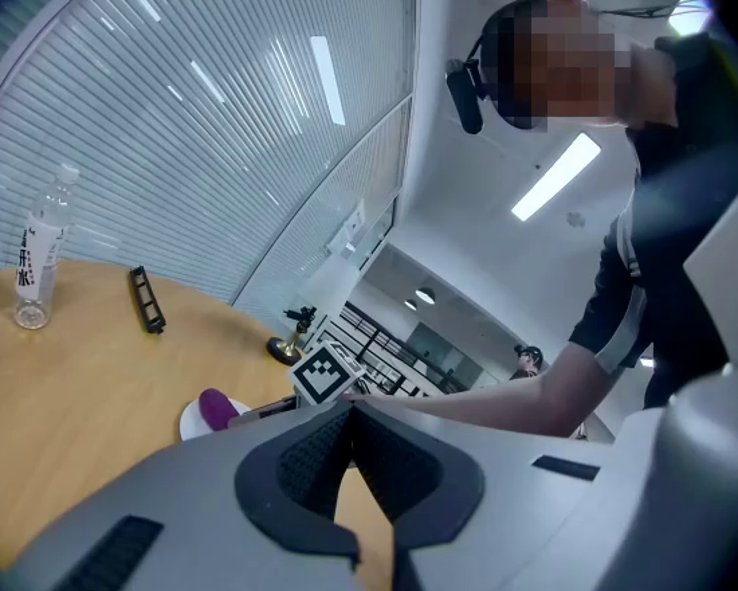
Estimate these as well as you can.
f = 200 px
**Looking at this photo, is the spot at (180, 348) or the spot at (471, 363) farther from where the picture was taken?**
the spot at (471, 363)

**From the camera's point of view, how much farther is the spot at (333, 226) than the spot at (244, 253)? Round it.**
0.6 m

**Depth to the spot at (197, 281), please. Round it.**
0.6 m

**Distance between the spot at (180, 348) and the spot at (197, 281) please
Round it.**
0.5 m

